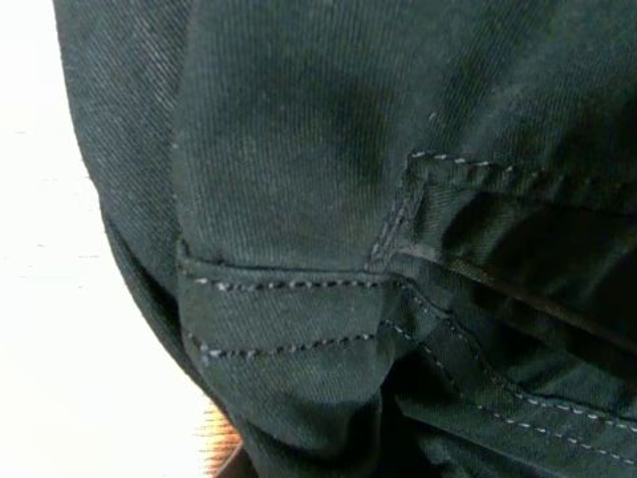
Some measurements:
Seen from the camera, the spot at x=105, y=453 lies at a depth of 11 cm.
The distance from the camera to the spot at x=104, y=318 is 10 cm.
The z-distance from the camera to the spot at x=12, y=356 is 10 cm.
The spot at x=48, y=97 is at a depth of 8 cm.
